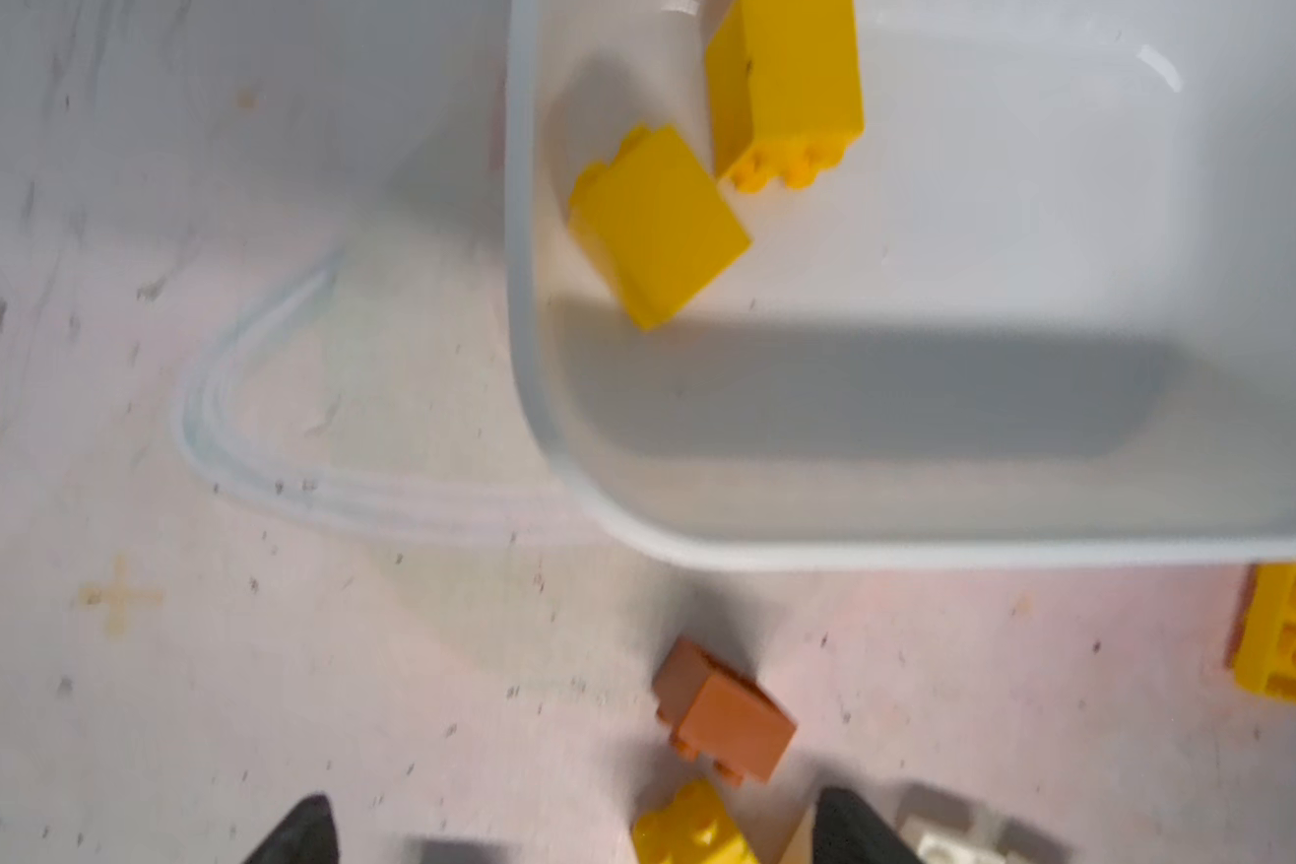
### closer one? the white tub / the yellow brick at pixel (785, 48)
the yellow brick

### Distance from the white tub at pixel (1100, 327) to the small brown brick at pixel (726, 721)?
180 mm

### teleop here, will the small brown brick at pixel (726, 721) fit between the pads at 60 mm open?
yes

